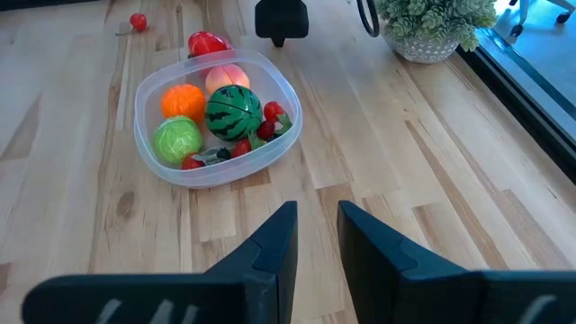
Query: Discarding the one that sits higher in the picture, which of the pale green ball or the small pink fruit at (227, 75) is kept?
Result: the pale green ball
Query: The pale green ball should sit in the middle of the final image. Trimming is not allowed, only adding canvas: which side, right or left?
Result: left
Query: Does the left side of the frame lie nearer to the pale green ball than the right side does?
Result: yes
